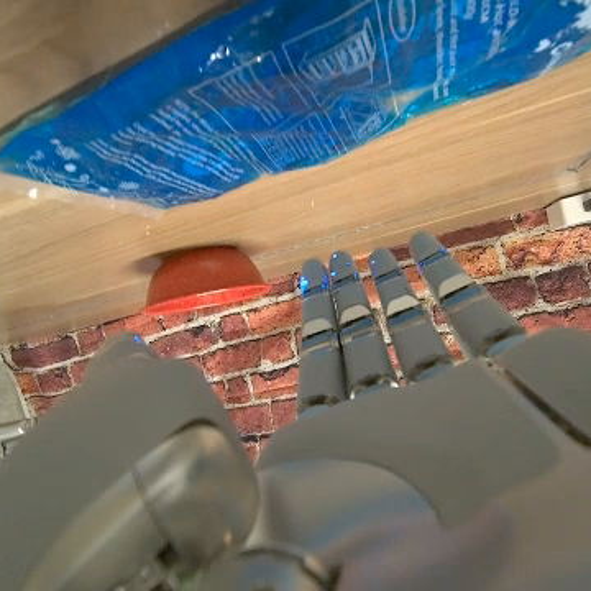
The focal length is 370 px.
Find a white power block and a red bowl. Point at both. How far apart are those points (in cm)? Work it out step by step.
White power block: at (570, 212), depth ≈ 64.1 cm
Red bowl: at (206, 276), depth ≈ 40.2 cm
Difference in the image plane ≈ 57.7 cm
Depth difference = 64.1 - 40.2 = 23.9 cm
Total distance = √(difference in the image plane² + depth difference²) = √(57.7² + 23.9²) = 62.5 cm
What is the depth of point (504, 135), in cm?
29.1
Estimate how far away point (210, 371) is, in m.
0.911
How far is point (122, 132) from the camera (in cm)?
15.2
